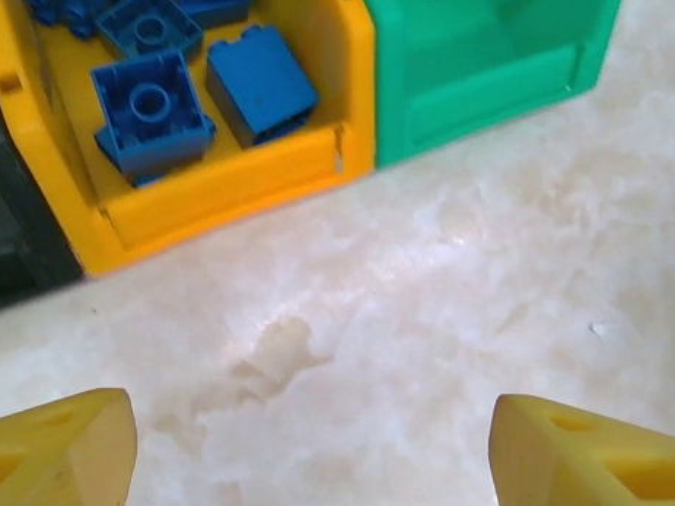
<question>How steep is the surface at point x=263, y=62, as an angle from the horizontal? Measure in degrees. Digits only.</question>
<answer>1</answer>
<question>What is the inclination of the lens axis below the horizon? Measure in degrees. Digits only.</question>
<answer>74</answer>
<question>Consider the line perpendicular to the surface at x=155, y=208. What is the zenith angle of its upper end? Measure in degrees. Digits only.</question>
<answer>44</answer>
